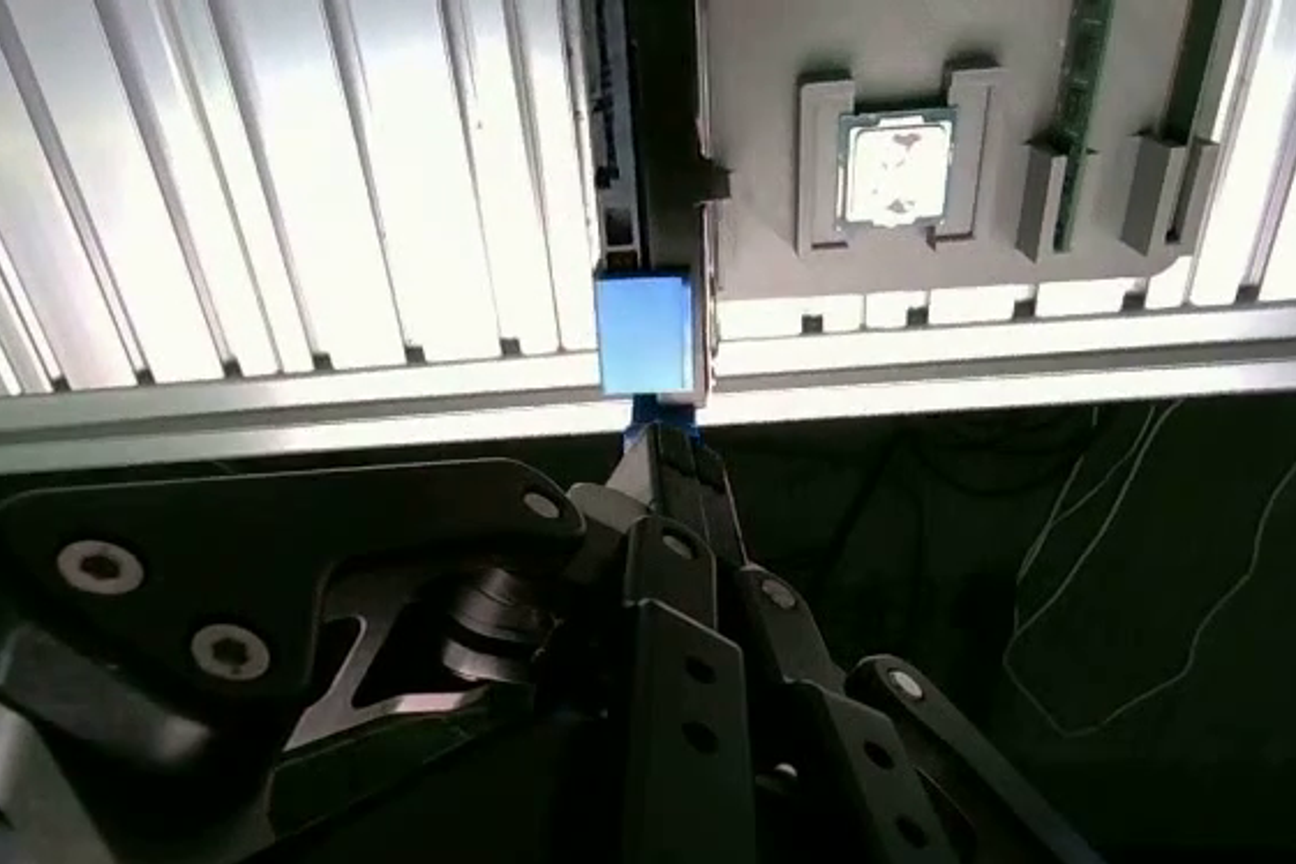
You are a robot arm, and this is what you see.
width check, the processor chip vs 20 mm: is it wider Yes
What's the distance to the processor chip from the camera position (mm)? ~300 mm
